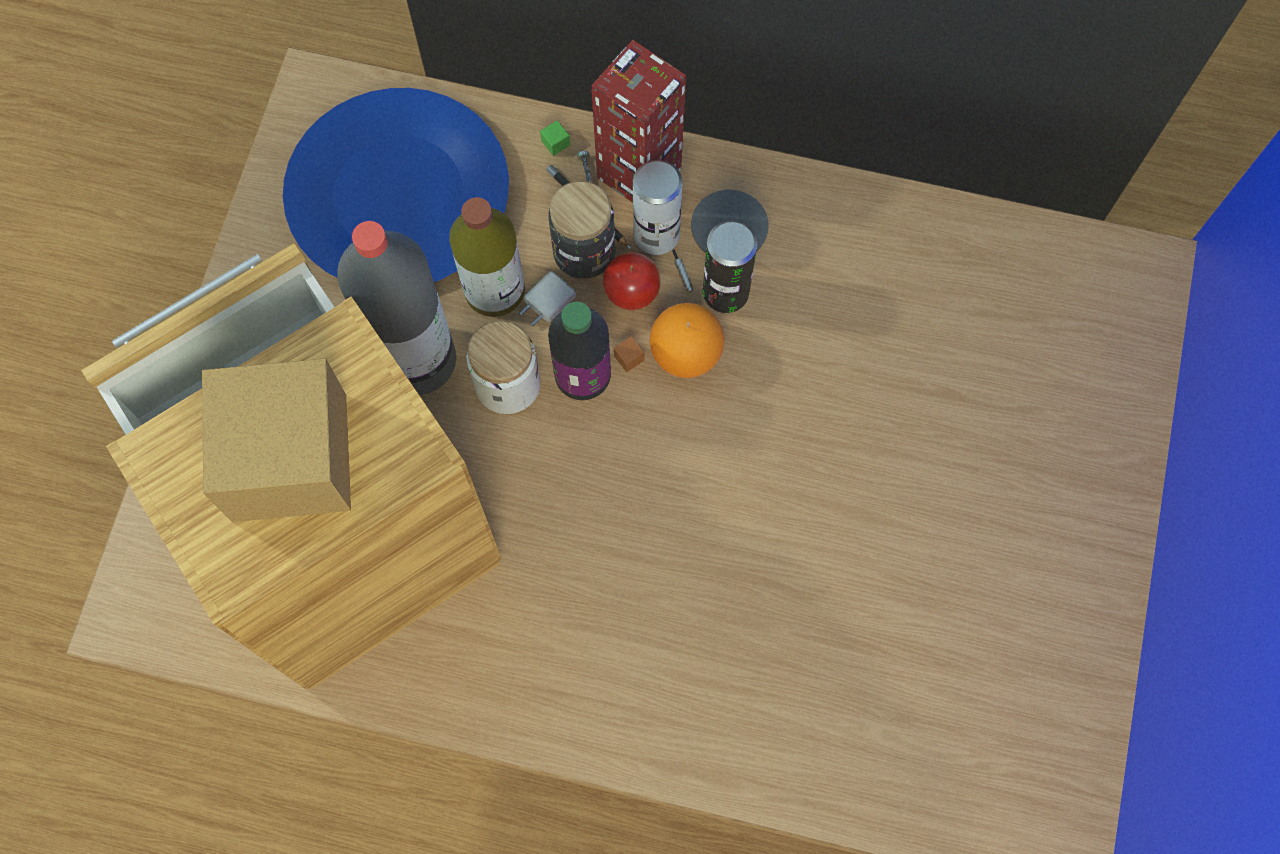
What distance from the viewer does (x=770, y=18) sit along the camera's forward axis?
6.821ft

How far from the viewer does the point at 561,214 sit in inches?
62.92

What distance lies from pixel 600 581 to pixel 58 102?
4.909 feet

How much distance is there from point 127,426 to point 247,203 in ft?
1.630

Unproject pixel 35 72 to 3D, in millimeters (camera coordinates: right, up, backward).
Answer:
(-1026, 602, -2526)

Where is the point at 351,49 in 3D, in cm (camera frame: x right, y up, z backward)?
(-49.2, 64.4, -253.9)

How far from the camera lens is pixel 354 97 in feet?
5.738

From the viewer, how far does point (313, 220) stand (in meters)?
1.707

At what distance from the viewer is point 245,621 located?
124.8cm

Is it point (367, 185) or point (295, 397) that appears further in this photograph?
point (367, 185)

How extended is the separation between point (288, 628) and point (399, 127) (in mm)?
678

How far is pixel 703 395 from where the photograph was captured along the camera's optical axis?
64.99 inches

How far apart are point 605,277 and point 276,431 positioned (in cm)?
56.0

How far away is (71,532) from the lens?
226.9 centimetres

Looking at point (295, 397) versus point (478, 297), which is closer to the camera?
point (295, 397)

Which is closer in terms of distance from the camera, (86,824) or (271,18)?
(86,824)

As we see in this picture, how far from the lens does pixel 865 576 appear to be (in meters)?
1.585
